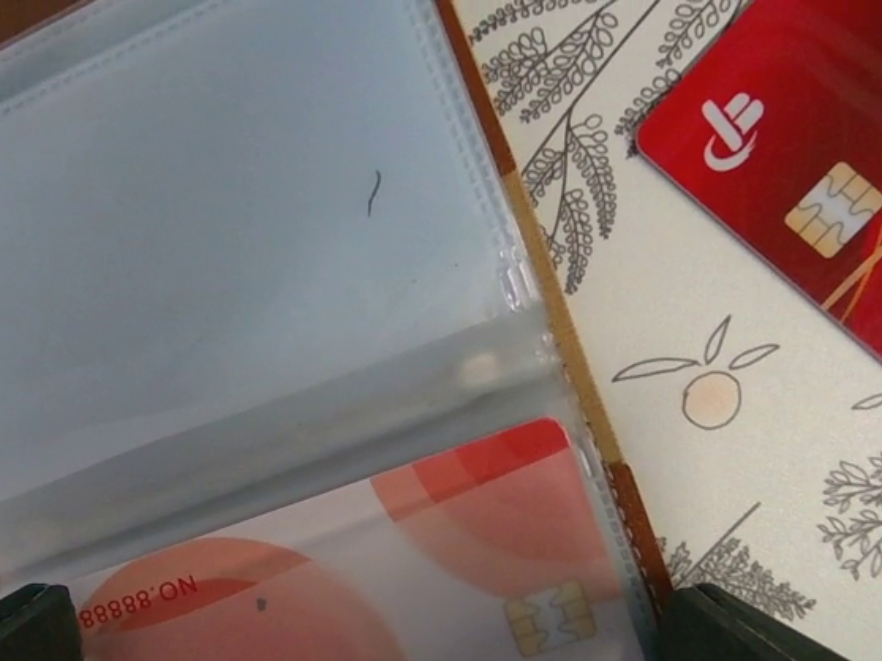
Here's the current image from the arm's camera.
[INFO] fingertip approach offset of the red card seen at (x=838, y=127) (millimetres): 27
[INFO] left-right and up-down from the gripper's centerline to the red card seen at (x=838, y=127) (millimetres; use signs: + is left and up): -63, 63
